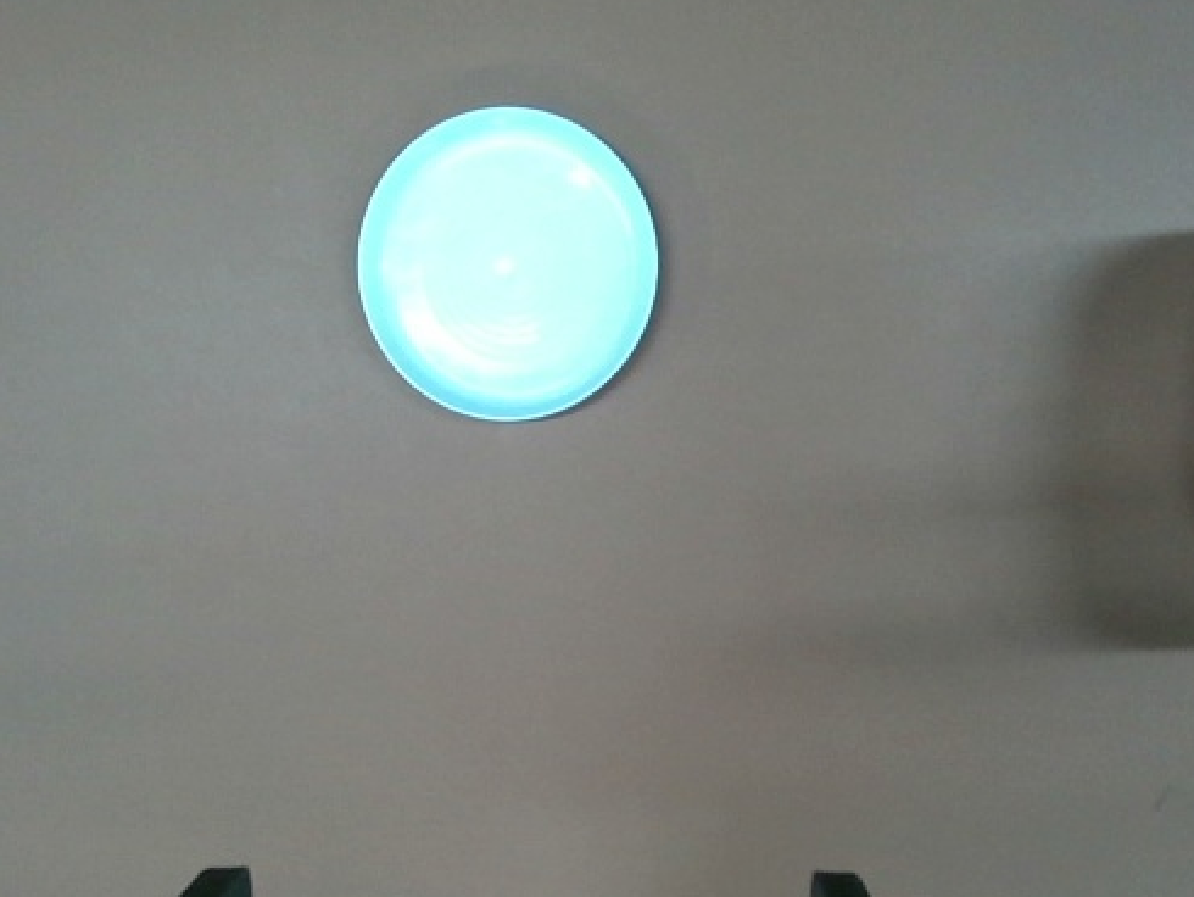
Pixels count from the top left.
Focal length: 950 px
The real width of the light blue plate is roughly 7 inches.
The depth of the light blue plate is 23 inches.
